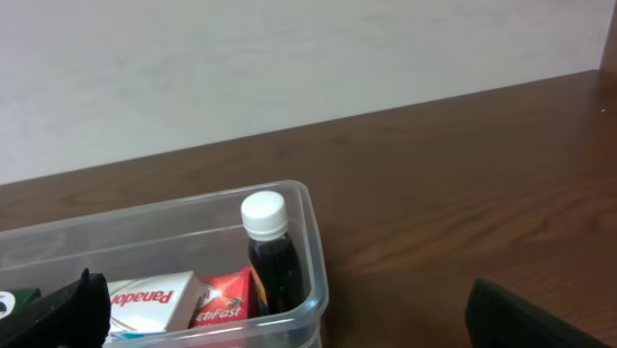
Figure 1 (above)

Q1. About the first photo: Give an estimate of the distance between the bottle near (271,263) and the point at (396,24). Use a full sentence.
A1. The distance of the bottle near (271,263) from the point at (396,24) is about 455 mm.

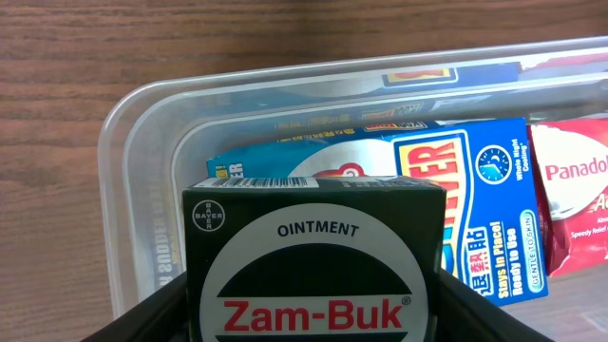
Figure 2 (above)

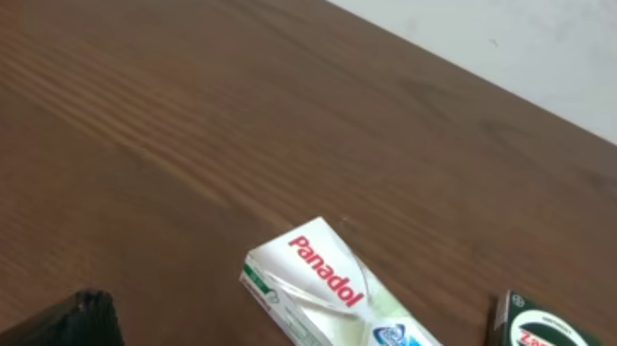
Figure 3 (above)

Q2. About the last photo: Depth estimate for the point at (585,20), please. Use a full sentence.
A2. Looking through the camera, the point at (585,20) is about 511 mm away.

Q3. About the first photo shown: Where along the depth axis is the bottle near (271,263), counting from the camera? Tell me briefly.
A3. The bottle near (271,263) sits 228 mm from the camera.

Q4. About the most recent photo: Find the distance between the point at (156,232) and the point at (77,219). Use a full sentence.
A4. Measured point to point, the point at (156,232) and the point at (77,219) are 39 mm apart.

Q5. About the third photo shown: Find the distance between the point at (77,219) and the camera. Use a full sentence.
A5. Along the camera's viewing axis, the point at (77,219) is 303 mm out.

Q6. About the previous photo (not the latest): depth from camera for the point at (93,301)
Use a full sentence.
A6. Measured from the camera, the point at (93,301) is 170 mm away.

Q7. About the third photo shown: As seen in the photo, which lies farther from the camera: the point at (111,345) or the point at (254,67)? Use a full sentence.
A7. Seen from the camera, of the point at (111,345) and the point at (254,67) the further one is the point at (254,67).

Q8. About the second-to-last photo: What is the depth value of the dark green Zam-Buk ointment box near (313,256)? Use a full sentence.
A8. Relative to the camera, the dark green Zam-Buk ointment box near (313,256) sits at a depth of 72 mm.

